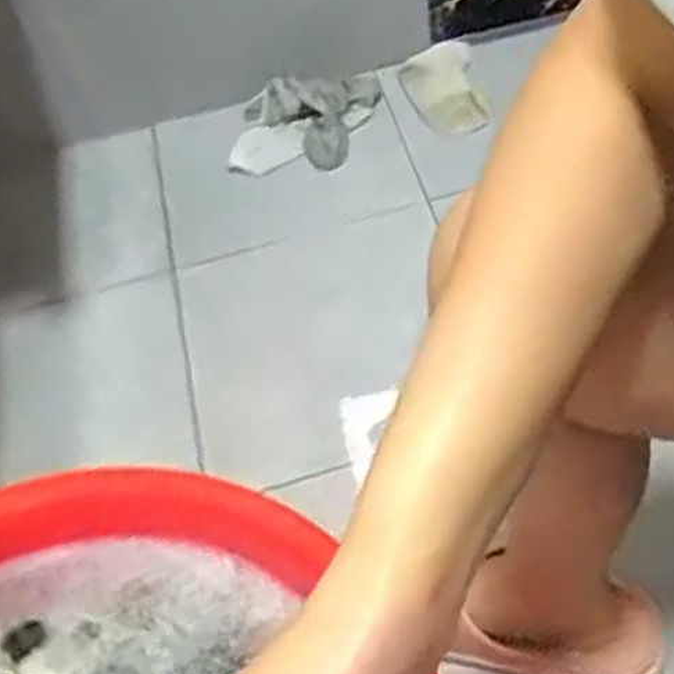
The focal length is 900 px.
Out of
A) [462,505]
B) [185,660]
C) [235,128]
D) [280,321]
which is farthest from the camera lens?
[235,128]

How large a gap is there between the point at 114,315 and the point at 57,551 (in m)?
0.379

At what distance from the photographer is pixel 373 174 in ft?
3.461

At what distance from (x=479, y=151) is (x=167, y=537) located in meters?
0.588

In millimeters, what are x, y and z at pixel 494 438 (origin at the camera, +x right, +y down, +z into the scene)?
(54, 35, 306)

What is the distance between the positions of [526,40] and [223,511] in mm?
735

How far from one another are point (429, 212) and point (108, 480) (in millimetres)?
487

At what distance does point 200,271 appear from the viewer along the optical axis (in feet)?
3.337

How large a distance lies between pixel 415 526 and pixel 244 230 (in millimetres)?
776

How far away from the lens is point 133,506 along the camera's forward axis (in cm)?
68.5

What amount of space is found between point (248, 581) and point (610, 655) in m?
0.282

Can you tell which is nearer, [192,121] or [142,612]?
[142,612]

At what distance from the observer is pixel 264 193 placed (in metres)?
1.070

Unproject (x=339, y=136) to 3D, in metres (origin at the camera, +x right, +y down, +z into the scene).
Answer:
(0.003, -0.244, 1.086)

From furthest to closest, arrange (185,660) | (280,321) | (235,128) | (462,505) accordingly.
(235,128), (280,321), (185,660), (462,505)

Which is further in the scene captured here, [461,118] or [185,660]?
[461,118]

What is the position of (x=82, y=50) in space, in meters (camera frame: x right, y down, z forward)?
(-0.310, -0.353, 1.126)

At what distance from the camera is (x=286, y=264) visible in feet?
3.326

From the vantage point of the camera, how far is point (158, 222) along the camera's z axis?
1070 millimetres

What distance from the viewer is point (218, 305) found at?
995mm

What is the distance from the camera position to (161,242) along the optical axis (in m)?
1.051

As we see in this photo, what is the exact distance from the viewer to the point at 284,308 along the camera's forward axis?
0.993m
